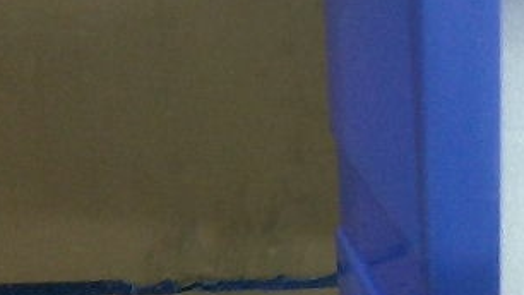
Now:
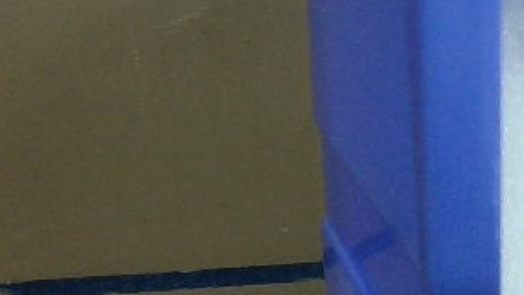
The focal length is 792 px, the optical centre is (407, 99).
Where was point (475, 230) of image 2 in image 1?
moved
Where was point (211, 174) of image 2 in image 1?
[4, 196]
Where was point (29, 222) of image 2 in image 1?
out of view
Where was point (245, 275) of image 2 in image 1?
[42, 291]
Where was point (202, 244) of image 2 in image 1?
out of view
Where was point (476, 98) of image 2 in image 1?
moved
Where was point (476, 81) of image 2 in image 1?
moved
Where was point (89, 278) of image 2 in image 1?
out of view
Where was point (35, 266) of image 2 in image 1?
out of view
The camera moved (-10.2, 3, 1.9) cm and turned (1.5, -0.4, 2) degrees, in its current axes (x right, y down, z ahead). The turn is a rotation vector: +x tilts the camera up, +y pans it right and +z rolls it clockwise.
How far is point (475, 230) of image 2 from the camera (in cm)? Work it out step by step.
In image 1: it moved, so can't triangulate
Depth ≈ 10.8 cm
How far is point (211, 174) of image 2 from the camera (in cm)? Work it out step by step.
In image 1: (4, 196)
Lens distortion: small
Without the rotation = (4, 196) rotated by (-1.5, 0.4, -2) degrees = (13, 231)
Shift in x = 13 - 211 = -198 px
Pixels from centre = 13 - 407 = -394 px
Depth = (focal length × move right - pixels from centre × move ahead) / shift = (792 × (-10.2) - (-394) × 1.9) / (-198) = (-8078.4 - (-748.6)) / (-198) = -7329.8 / (-198) = 37.0 cm
